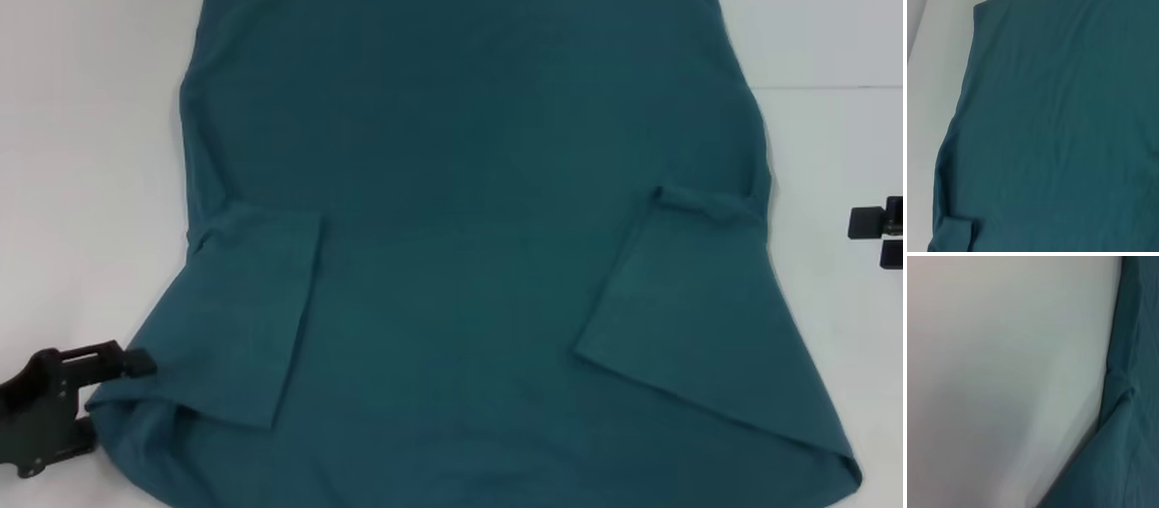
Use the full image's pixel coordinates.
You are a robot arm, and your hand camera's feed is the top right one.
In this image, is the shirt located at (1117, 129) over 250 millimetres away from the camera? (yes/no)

Yes

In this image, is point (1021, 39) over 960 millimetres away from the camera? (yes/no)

No

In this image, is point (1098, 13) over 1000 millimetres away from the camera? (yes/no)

No

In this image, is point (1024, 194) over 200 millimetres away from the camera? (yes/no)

Yes

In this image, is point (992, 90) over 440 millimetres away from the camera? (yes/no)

Yes

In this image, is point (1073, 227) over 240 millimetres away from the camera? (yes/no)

Yes

